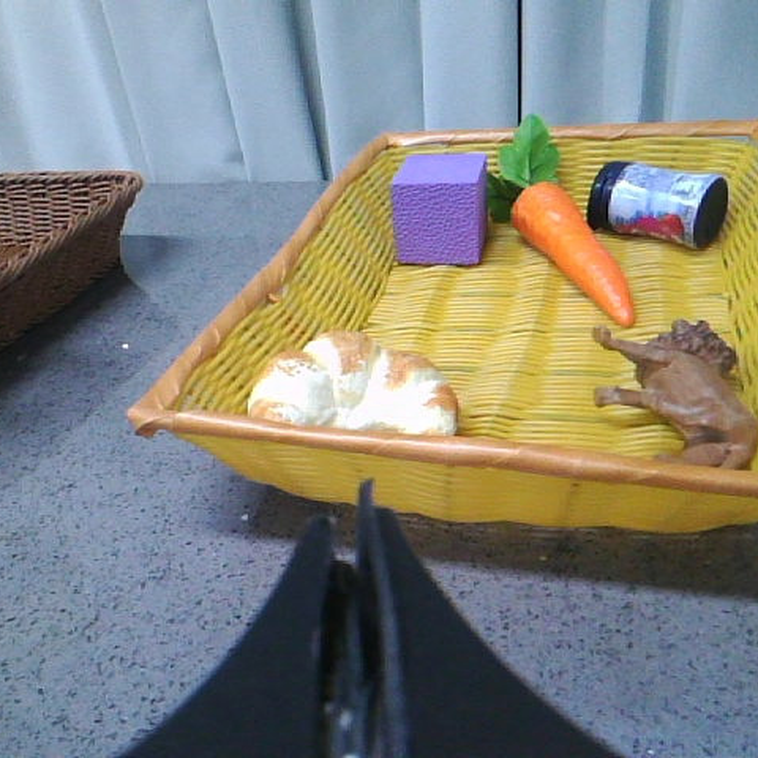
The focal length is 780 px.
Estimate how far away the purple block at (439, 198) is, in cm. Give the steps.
True size ≈ 7.7 cm
Endpoints: (439, 155), (439, 262)
Apparent size = 262 − 155 = 107 px
Distance = focal length × true size ÷ apparent size = 780 × 7.7 ÷ 107 = 56.1 cm
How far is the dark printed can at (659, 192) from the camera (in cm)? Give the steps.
True size ≈ 4.4 cm
Endpoints: (651, 236), (664, 169)
Apparent size = √((664 − 651)² + (236 − 169)²) = 68 px
Distance = focal length × true size ÷ apparent size = 780 × 4.4 ÷ 68 = 50.5 cm
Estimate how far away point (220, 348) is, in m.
0.387
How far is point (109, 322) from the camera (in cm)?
56.6
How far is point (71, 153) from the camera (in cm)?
88.4
